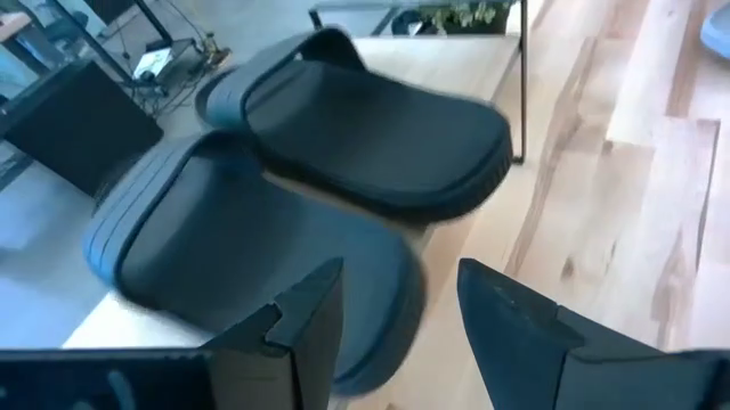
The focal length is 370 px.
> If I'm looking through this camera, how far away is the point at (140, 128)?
2.486m.
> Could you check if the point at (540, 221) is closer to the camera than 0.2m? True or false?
False.
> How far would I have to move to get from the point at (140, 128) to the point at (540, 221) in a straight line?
2.795m.
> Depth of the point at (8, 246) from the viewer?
2.423m.
